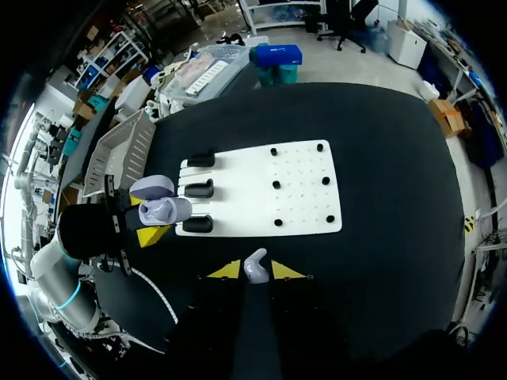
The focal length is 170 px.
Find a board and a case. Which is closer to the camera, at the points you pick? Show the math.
Board: at (305, 201), depth ≈ 25.4 cm
Case: at (162, 208), depth ≈ 11.6 cm
Depths: 11.6 < 25.4
Answer: case
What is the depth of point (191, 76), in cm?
65.0
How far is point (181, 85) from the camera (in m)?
0.672
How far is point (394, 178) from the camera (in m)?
0.229
